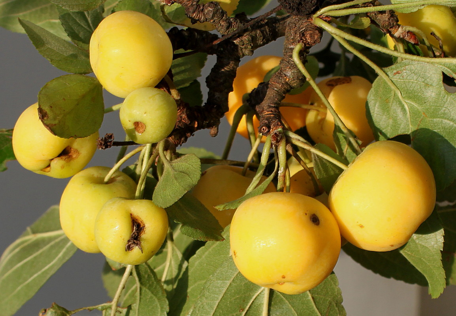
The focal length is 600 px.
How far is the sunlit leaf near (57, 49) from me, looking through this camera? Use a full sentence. The distance from the camera to the sunlit leaf near (57, 49) is 165 mm.
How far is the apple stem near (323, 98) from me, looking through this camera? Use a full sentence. The distance from the camera to the apple stem near (323, 98) is 163 mm.
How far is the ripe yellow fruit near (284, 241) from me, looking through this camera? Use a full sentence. The distance from the camera to the ripe yellow fruit near (284, 241) is 137 mm.
